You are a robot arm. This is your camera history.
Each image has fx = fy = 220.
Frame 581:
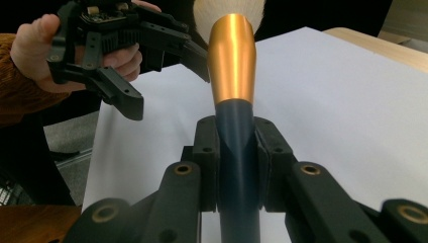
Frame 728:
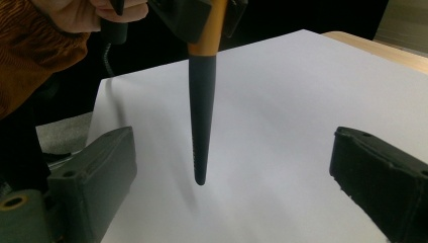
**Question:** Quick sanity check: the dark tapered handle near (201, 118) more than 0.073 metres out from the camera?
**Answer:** Yep.

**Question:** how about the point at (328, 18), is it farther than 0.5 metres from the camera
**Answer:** Yep.

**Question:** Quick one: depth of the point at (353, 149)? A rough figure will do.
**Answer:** 0.08 metres.

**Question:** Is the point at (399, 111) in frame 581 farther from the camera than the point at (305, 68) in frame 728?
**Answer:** Nope.

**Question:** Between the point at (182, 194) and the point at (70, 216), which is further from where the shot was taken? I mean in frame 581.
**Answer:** The point at (70, 216).

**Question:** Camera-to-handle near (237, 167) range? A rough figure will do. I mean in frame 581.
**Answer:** 0.08 metres.

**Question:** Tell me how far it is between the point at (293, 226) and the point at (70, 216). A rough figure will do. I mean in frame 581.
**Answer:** 0.40 metres.

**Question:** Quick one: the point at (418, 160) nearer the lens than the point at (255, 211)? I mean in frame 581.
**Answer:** Nope.

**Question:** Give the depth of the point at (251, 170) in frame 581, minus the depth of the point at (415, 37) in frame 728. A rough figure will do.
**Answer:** -1.16 metres.

